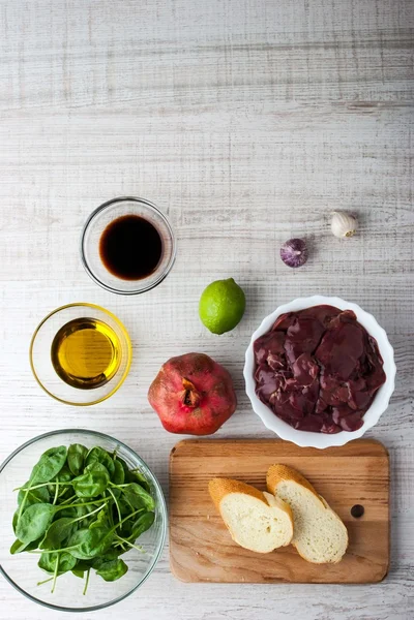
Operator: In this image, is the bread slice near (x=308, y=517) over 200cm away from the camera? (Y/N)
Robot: N
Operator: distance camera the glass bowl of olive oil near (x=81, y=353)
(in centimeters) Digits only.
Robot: 105.0
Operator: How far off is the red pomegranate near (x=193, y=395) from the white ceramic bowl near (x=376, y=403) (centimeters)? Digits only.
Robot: 17.7
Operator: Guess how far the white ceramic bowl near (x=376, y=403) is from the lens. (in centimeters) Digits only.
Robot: 97.9
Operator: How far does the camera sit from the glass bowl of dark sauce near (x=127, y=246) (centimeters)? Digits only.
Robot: 105.4
